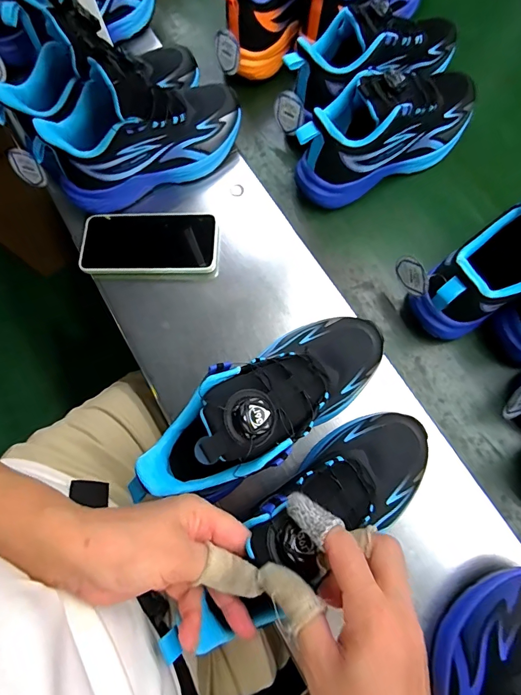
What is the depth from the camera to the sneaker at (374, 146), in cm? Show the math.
Edge pixels: (295, 168), (475, 86)
Actual span parallel to the image plane ≈ 23.7 cm
Span in pixels = √((475 - 295)² + (168 - 86)²) = 198 px
Focal length ≈ 390 px
Distance from the camera = focal length · actual span / span in pixels = 390 · 23.7 / 198 = 46.7 cm
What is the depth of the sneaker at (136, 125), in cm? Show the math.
Edge pixels: (32, 121), (241, 121)
Actual span parallel to the image plane ≈ 24.1 cm
Span in pixels = 241 - 32 = 209 px
Distance from the camera = focal length · actual span / span in pixels = 390 · 24.1 / 209 = 45.0 cm
